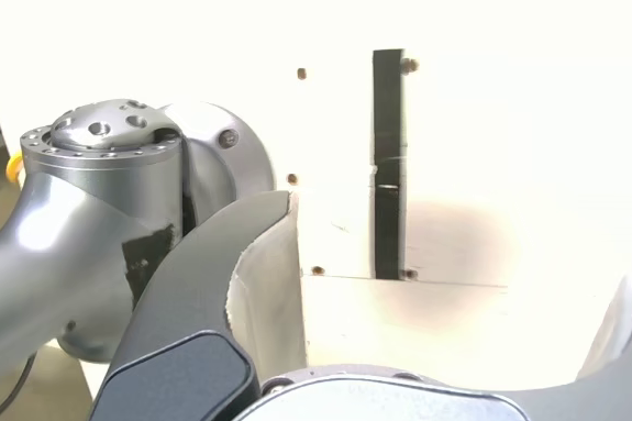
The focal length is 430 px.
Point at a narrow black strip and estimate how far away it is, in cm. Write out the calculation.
Pixel: (388, 153)
Edge pixels: (388, 50), (390, 278)
Size in the image = sqrt((390 - 388)^2 + (278 - 50)^2) = 228 px
Physical size: about 14.8 cm
Distance from the camera = focal length * physical size / size in the image = 430 * 14.8 / 228 = 27.9 cm
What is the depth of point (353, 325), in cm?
32.6
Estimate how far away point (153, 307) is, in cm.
8.1
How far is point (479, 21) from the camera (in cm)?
22.6
